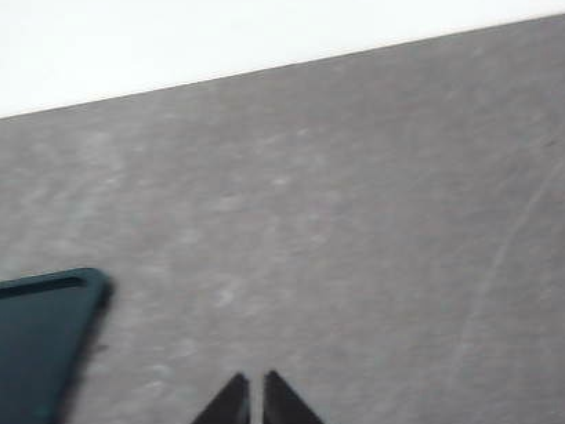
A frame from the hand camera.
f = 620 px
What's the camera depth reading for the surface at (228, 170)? 49.0 centimeters
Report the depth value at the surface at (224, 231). 41.0 centimeters
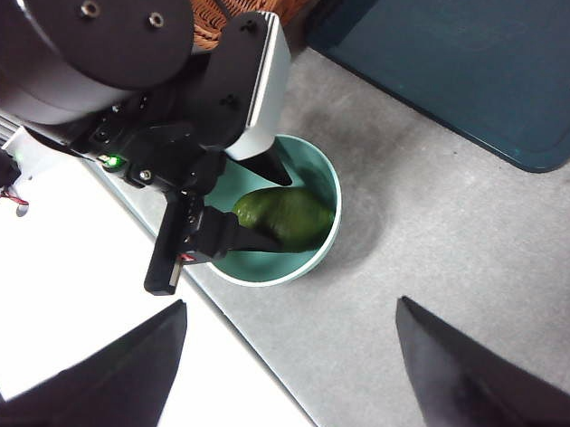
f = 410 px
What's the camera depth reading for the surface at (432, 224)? 31.3 centimeters
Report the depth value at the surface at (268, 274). 30.8 centimeters
